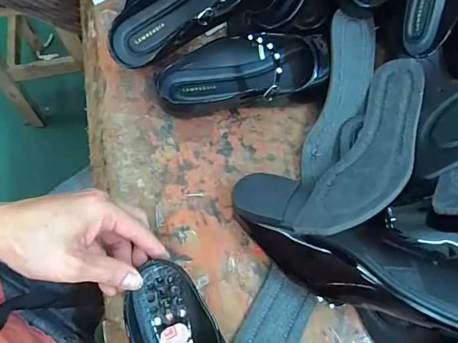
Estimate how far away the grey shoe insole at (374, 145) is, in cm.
36.6
